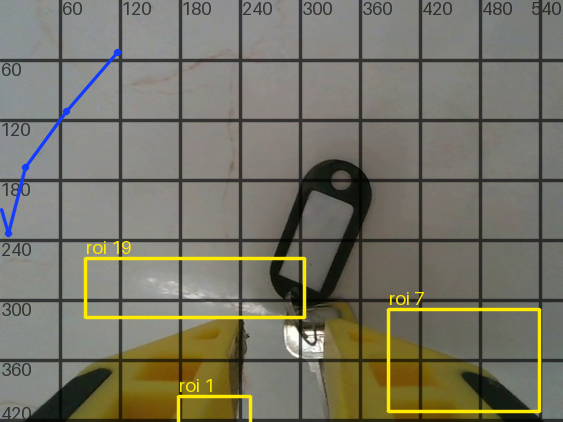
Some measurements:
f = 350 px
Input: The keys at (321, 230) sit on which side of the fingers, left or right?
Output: right
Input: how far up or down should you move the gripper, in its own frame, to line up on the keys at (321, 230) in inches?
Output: up: 0.7
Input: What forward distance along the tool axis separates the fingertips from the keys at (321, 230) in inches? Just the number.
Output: 1.1
